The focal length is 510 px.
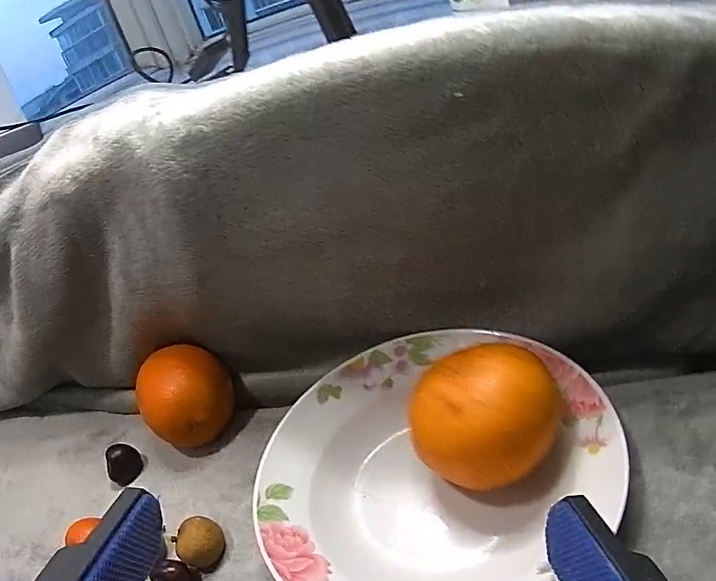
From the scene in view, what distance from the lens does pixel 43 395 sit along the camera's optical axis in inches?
15.61

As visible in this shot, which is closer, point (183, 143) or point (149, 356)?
point (183, 143)

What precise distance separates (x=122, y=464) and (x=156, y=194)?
183 millimetres

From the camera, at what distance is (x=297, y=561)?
0.20 metres

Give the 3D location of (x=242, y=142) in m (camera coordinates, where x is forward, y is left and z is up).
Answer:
(0.230, 0.054, 0.071)

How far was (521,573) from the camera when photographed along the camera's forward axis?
0.18 metres

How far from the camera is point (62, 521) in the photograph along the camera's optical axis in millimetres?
289

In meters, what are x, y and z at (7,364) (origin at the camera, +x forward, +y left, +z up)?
(0.350, 0.292, -0.052)

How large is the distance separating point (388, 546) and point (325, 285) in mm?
138

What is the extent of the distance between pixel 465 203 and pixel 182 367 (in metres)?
0.20

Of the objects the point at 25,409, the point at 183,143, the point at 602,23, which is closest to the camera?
the point at 602,23

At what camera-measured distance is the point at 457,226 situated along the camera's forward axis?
239 millimetres

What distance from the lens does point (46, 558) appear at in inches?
10.44

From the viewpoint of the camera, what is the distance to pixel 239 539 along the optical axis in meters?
0.25

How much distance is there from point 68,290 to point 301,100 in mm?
206

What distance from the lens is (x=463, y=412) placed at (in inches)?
8.13

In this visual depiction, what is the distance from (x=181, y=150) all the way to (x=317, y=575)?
0.690 ft

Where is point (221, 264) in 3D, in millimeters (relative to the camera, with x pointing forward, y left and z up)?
(265, 72, 15)

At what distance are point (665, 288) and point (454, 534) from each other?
6.37 inches

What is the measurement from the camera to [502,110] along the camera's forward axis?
0.657 feet

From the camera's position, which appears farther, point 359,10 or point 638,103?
point 359,10

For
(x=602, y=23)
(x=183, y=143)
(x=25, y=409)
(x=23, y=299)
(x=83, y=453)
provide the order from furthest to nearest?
1. (x=25, y=409)
2. (x=83, y=453)
3. (x=23, y=299)
4. (x=183, y=143)
5. (x=602, y=23)

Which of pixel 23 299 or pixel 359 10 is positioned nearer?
pixel 23 299
